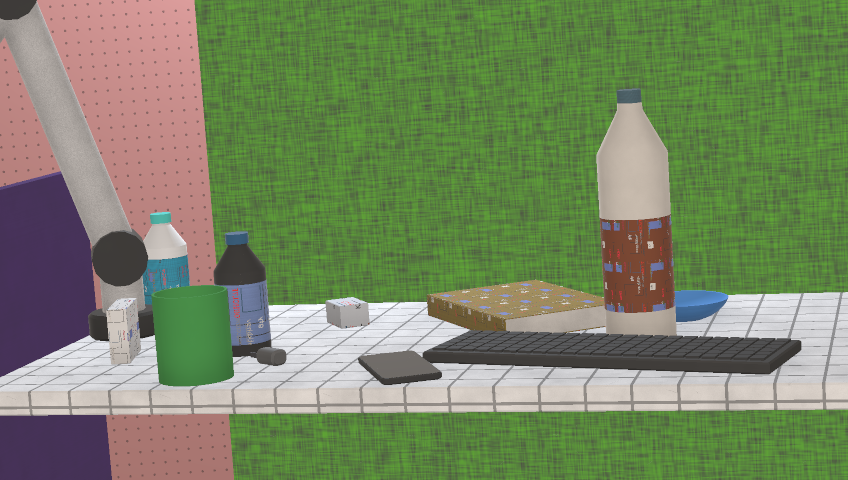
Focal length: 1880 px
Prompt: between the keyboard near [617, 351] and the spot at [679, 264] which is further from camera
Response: The spot at [679, 264] is deeper.

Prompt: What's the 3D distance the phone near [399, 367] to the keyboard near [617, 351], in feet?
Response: It comes to 0.8 ft.

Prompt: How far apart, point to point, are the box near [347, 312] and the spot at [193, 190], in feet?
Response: My estimate is 7.7 ft.

